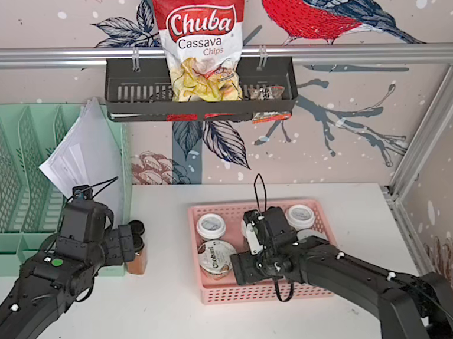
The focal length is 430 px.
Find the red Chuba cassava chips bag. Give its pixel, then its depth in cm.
(202, 69), 87.0 cm
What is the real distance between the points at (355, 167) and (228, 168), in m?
0.37
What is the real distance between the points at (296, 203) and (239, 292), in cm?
30.1
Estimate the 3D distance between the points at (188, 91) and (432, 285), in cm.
57.2
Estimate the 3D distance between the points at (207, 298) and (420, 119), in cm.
72.6
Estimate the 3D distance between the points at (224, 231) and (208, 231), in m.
0.04
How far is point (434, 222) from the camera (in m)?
1.12
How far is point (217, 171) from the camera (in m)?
1.25
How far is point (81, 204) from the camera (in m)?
0.65
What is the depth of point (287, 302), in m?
0.82
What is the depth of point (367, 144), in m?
1.20
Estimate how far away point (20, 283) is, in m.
0.57
